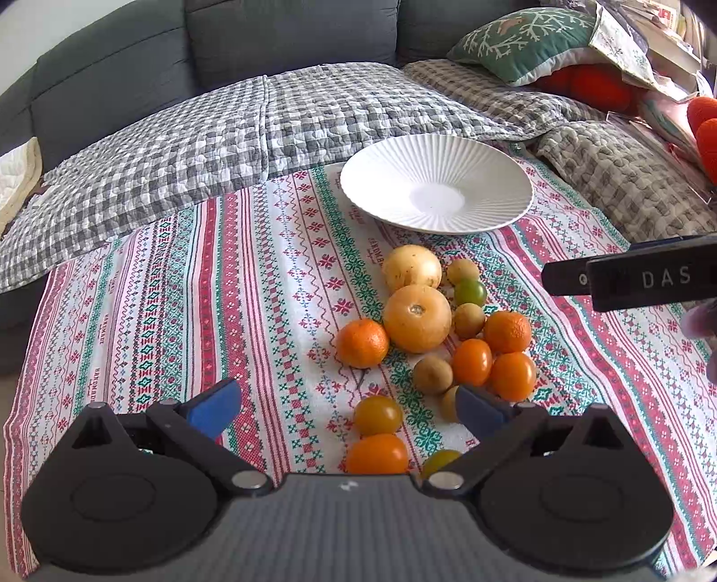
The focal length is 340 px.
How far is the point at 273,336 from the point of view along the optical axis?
0.268 meters

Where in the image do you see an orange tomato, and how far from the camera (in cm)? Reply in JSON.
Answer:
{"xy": [377, 454], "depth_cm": 18.3}

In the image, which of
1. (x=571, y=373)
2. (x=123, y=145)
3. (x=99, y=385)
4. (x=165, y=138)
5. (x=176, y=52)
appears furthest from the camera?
(x=176, y=52)

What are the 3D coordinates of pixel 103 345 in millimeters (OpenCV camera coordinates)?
(-260, 42, 284)

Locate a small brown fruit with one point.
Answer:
(448, 403)

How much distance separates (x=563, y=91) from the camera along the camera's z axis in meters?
0.461

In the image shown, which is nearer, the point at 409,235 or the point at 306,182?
the point at 409,235

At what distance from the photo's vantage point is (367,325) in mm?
237

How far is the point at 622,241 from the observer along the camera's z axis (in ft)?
0.954

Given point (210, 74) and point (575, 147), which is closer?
point (575, 147)

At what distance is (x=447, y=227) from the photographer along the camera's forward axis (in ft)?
0.931

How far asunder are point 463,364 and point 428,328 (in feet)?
0.116

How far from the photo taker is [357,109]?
43.4cm

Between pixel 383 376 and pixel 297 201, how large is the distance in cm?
24.7

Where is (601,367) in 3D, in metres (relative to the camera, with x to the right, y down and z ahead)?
(0.209, 0.050, 0.214)

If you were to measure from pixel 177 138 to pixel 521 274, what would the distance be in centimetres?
53.7

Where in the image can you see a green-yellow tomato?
(439,461)

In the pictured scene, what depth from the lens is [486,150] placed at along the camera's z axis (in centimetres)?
36.4

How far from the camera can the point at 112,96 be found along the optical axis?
62.0 cm

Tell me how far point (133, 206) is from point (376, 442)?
17.34 inches
